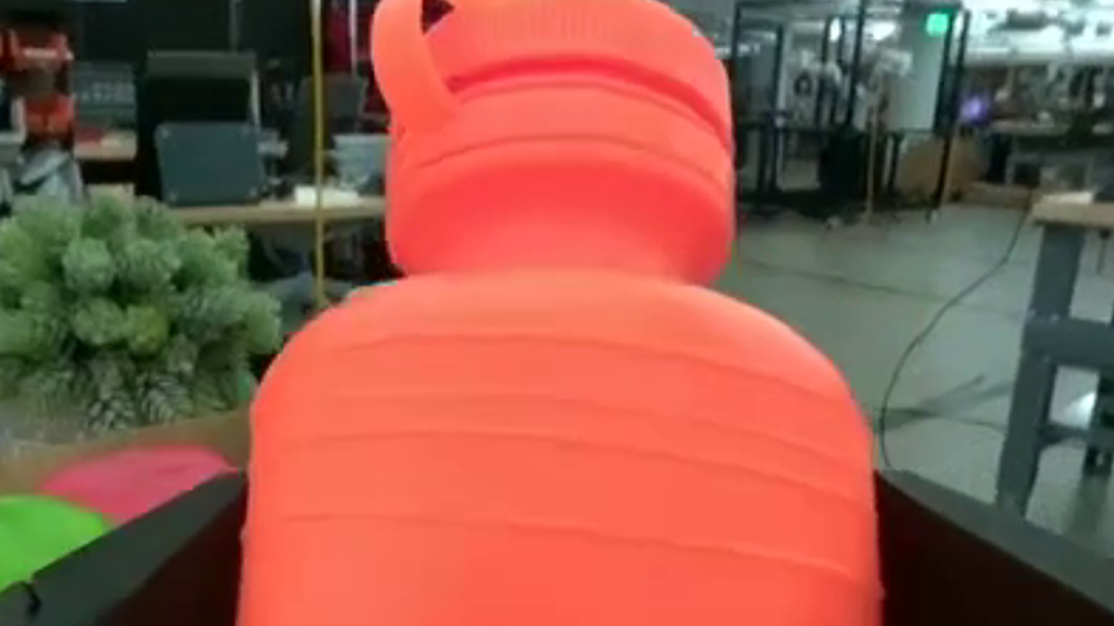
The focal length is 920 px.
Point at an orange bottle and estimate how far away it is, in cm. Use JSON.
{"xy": [562, 607], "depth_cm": 8.0}
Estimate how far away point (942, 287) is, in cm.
444.4
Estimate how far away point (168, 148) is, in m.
2.030
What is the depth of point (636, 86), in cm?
10.6
